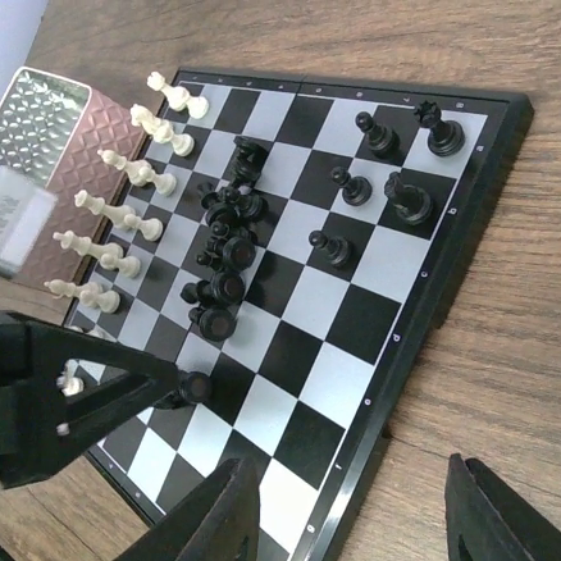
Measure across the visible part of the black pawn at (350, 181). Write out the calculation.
True span ≈ 2.1 cm
Endpoints: (342, 166), (362, 202)
Span in the image = √((362 − 342)² + (202 − 166)²) = 41 px
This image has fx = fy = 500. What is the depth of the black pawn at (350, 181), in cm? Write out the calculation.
Depth = focal length × true span / span in the image = 500 × 2.1 / 41 = 25.6 cm
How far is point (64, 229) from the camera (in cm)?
40.1
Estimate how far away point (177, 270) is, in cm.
32.3
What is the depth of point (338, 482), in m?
0.226
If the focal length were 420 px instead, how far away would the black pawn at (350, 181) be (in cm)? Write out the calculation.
Depth = focal length × true span / span in the image = 420 × 2.1 / 41 = 21.5 cm
